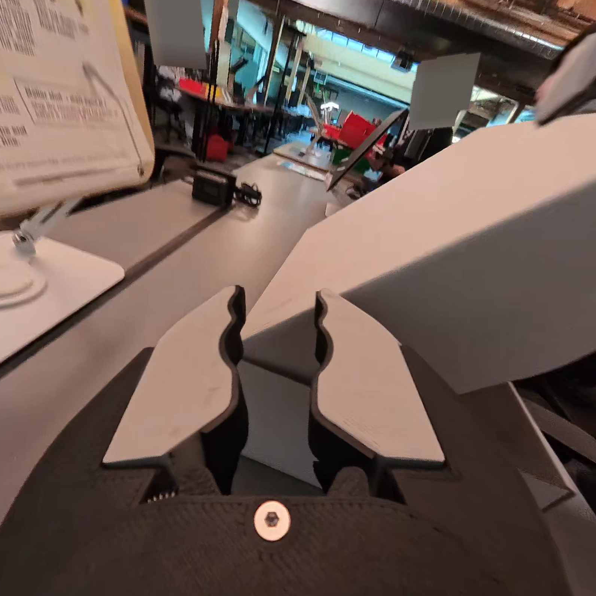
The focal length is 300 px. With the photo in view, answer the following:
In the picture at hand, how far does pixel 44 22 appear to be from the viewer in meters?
0.232

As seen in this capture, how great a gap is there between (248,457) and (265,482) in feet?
0.077

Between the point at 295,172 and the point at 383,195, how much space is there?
56.88 inches

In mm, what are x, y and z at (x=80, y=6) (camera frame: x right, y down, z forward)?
(-191, -255, 265)

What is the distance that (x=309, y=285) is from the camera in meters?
0.190

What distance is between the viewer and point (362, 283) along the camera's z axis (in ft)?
0.486

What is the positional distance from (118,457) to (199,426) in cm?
1.7

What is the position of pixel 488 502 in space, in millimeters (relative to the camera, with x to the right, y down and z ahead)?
(35, 38, 56)

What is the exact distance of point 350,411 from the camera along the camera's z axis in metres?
0.072

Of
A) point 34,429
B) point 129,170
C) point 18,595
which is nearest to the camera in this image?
point 18,595

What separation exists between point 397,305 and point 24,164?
273mm

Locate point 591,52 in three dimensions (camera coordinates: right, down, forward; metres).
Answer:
(0.183, -0.153, 0.207)

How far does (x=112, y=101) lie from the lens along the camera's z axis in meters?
0.303

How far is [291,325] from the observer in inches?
6.44

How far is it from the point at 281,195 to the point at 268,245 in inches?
21.32

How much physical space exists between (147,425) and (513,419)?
27.0 cm

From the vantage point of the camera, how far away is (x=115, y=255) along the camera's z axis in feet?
1.386

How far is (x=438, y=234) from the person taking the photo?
0.481ft

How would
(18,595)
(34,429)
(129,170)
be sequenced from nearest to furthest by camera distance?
(18,595) → (34,429) → (129,170)

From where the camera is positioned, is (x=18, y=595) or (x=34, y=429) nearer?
(x=18, y=595)

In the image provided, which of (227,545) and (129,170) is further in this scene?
(129,170)

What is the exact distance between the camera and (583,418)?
1.752 metres

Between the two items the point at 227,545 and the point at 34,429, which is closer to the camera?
the point at 227,545
